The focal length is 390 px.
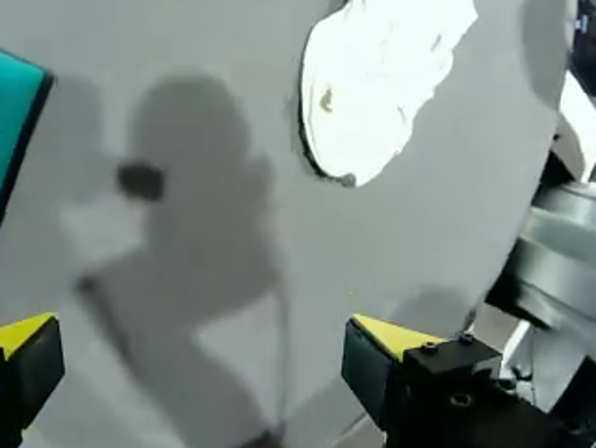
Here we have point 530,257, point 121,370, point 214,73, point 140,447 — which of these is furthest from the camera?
point 530,257

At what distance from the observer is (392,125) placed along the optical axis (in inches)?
12.75

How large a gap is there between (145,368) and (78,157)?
0.239 metres

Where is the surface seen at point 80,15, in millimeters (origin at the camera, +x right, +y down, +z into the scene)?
(-184, -181, 269)

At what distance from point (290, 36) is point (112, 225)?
245mm

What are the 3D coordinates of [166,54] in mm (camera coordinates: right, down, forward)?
(-112, -148, 308)

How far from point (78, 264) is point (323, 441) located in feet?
1.370

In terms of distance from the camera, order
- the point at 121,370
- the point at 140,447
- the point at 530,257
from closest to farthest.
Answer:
the point at 121,370, the point at 140,447, the point at 530,257

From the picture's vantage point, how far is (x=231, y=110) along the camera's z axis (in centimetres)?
34.2

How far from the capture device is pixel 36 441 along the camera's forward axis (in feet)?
1.232

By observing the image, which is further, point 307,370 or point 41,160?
point 307,370

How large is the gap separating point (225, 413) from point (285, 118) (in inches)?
13.87

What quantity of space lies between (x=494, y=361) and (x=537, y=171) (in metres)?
0.547

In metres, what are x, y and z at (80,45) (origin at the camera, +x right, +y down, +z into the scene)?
(-0.185, -0.154, 0.278)

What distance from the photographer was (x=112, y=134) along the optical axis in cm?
31.1

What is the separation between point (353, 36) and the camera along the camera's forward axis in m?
0.300

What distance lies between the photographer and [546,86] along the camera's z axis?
0.480 metres

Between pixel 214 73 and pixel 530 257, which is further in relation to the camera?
pixel 530 257

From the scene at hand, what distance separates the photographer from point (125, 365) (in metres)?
0.381

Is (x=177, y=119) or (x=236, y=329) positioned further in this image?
(x=236, y=329)

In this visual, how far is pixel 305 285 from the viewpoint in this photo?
421 mm

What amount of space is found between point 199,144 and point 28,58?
0.179 metres

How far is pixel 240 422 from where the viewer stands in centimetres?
45.5
